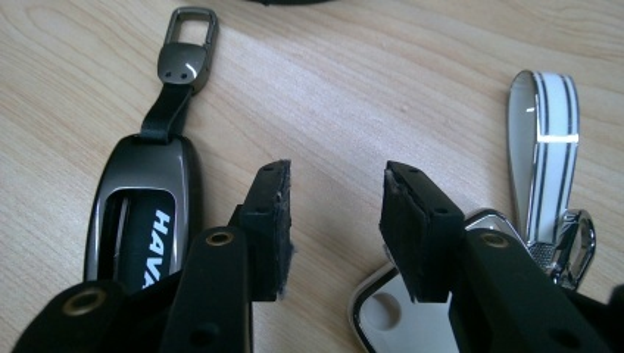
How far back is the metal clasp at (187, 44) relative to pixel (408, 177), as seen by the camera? 5.0 centimeters
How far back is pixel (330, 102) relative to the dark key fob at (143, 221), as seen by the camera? 2.5 centimeters
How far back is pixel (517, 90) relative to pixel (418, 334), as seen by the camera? 2.4 centimeters
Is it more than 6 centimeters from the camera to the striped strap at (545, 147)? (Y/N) Y
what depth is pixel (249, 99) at 14.3 centimeters
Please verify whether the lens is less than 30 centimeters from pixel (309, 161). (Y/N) Y
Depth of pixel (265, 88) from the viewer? 14.4 centimeters
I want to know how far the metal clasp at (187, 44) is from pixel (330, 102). 6.7 centimeters
